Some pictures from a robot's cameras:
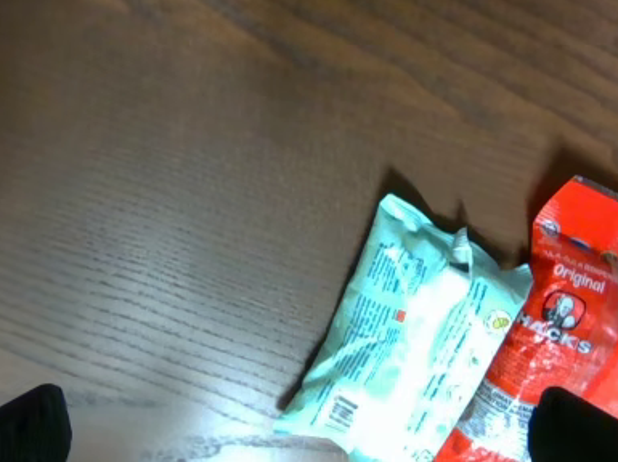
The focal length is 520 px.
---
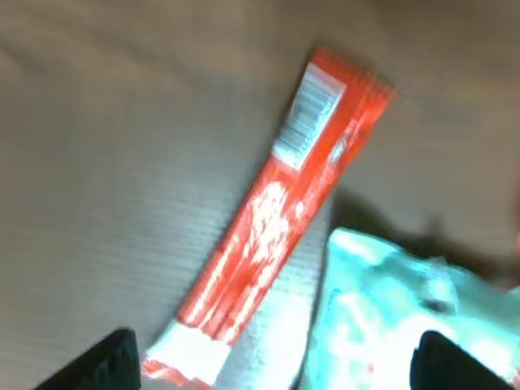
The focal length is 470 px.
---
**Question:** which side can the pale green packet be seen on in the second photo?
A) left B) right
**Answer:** B) right

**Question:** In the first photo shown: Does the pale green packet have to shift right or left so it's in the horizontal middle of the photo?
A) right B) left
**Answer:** B) left

